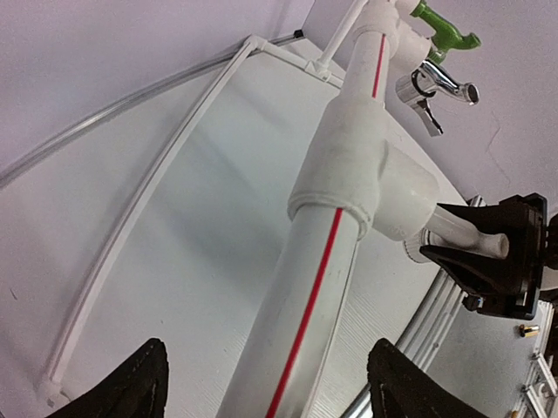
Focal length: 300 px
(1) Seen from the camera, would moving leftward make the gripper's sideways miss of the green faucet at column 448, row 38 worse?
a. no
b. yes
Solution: b.
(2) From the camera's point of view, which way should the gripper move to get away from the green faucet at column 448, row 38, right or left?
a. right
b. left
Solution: b.
